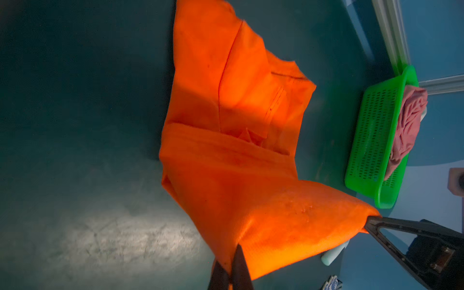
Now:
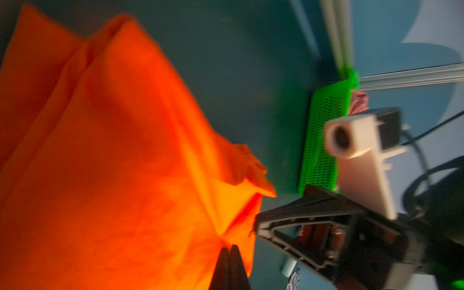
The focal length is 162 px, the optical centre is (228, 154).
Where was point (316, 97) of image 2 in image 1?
[368, 92]
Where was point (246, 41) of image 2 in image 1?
[308, 28]
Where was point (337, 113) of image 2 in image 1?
[390, 103]
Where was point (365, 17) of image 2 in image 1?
[419, 15]
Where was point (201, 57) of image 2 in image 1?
[280, 28]
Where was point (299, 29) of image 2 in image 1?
[352, 31]
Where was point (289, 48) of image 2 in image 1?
[342, 43]
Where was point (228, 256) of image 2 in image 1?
on the gripper
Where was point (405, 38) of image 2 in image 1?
out of view
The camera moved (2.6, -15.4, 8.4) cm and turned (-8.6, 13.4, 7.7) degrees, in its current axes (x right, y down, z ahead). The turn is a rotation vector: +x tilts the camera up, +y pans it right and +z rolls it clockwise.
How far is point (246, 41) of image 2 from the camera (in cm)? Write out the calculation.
Match in image 1: (308, 28)
Lens distortion: small, but non-square pixels can throw off triangulation
Estimated depth ~ 22.4 cm
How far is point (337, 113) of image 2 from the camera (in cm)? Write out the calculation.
Match in image 1: (390, 103)
Lens distortion: small
Corrected for the turn = (390, 103) rotated by (8.6, -13.4, -7.7) degrees = (327, 69)
Parallax in y = 69 - 113 = -44 px
Pixels from centre = 69 - 154 = -85 px
Depth = (focal length * move down - pixels from centre * move ahead) / parallax = (162 * (-15.4) - (-85) * 8.4) / (-44) = (-2494.8 - (-714)) / (-44) = -1780.8 / (-44) = 40.5 cm
